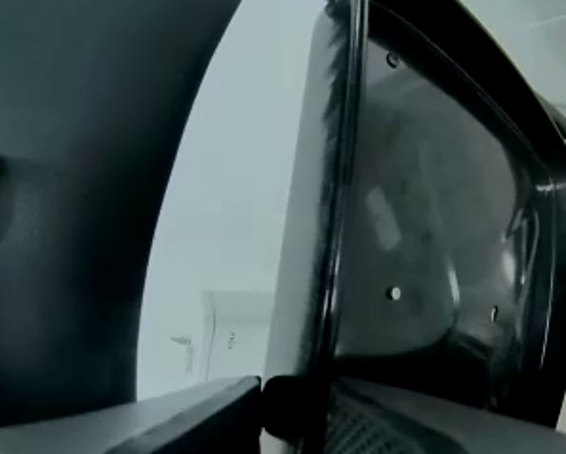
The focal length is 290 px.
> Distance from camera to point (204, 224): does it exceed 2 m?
No.
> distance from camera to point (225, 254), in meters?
Roughly 0.907 m.
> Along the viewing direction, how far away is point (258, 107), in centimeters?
Roughly 75.6 cm.
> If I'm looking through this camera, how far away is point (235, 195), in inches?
Roughly 33.1 in.
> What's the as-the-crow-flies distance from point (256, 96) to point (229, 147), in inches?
Roughly 6.2 in.
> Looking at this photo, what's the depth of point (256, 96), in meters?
Roughly 0.742 m.
